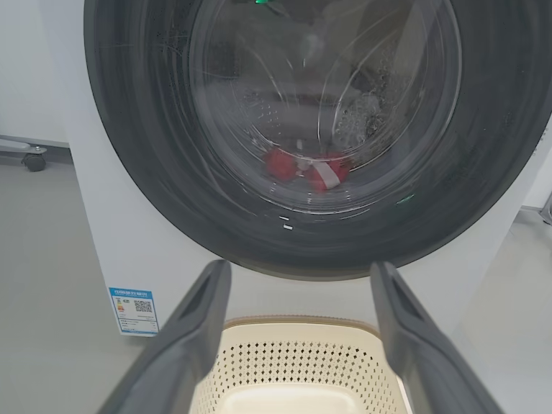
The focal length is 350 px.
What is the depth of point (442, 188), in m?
0.398
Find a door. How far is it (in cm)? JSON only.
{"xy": [134, 140], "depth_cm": 35.3}
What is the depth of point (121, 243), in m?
0.454
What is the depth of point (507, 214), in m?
0.447
